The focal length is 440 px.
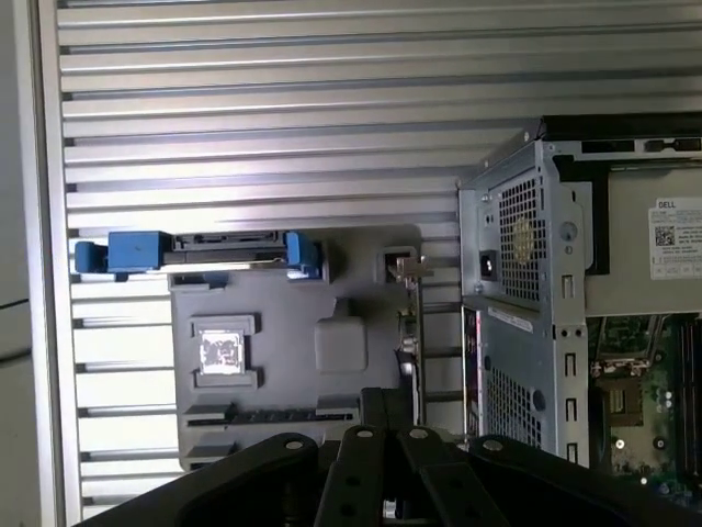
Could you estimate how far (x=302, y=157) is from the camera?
0.376m

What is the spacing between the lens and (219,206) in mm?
377

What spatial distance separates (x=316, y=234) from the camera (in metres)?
0.373

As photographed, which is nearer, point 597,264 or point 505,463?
point 505,463

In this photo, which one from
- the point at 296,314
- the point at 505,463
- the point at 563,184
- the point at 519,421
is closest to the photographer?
the point at 505,463

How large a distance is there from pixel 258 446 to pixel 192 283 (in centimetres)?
25.5

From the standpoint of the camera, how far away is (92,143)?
0.376 m

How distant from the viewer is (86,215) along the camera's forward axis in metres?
0.376

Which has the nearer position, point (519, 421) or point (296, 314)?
point (519, 421)

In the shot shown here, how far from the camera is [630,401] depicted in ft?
1.206

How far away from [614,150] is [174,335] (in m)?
0.343

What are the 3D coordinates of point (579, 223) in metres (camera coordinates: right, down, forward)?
(0.110, -0.021, 0.208)

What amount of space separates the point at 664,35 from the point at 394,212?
0.280 meters

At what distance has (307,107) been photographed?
0.376 metres

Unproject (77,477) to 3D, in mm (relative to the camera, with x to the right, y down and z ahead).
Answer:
(-242, 185, 379)

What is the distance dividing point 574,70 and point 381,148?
0.182 meters

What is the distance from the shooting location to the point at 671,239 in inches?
8.81
